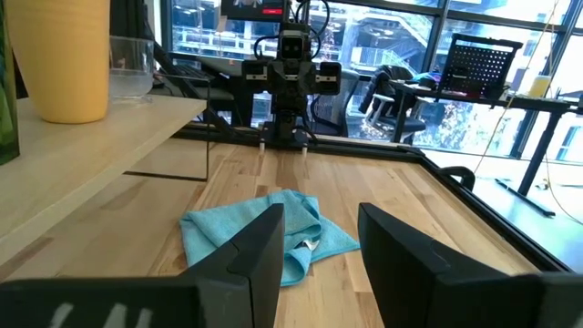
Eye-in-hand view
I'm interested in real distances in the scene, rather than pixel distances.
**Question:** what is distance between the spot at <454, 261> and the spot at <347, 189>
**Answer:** 52.9 centimetres or so.

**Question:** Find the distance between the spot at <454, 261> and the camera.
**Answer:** Estimated at 6.3 centimetres.

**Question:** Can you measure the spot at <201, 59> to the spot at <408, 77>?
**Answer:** It comes to 272.3 centimetres.

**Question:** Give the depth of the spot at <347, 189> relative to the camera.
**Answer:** I'd estimate 58.8 centimetres.

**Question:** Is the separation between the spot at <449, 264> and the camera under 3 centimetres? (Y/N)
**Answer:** N

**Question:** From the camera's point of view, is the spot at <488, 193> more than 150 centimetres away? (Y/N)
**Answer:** Y

